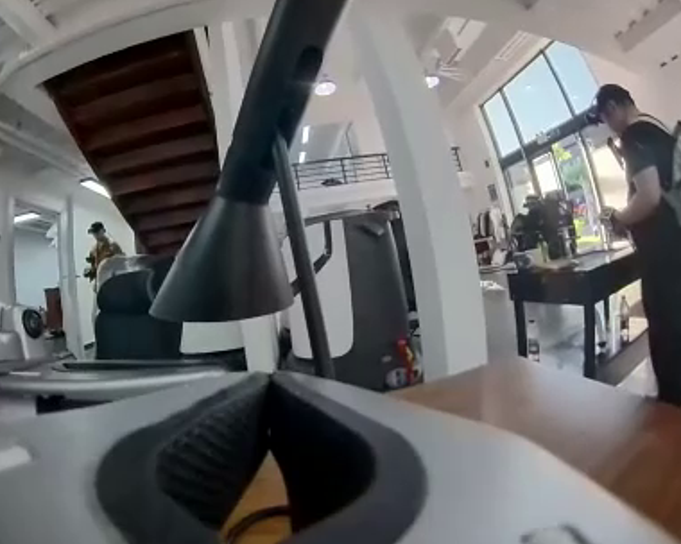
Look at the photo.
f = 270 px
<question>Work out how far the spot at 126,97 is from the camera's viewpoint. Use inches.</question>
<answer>55.5 inches.</answer>
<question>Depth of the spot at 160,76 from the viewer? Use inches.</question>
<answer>56.1 inches.</answer>
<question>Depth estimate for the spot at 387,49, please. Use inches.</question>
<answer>43.6 inches.</answer>
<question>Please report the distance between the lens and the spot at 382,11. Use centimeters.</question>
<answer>112.3 centimeters.</answer>
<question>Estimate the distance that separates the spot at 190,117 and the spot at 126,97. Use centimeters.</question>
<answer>56.6 centimeters.</answer>
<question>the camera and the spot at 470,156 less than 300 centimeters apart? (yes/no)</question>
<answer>No.</answer>
